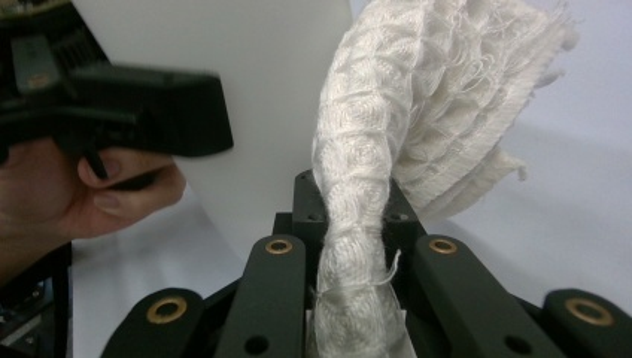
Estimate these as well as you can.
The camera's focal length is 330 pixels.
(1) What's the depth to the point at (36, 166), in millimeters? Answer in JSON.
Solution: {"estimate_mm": 149}
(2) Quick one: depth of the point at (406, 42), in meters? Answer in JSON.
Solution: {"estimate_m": 0.087}
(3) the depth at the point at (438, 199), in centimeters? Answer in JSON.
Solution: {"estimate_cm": 11.8}
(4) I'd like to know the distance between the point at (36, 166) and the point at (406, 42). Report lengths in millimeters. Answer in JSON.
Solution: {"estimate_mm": 168}
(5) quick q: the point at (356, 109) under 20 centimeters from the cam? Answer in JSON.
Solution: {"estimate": true}
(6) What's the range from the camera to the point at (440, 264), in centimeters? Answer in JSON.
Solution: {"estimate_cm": 6.5}
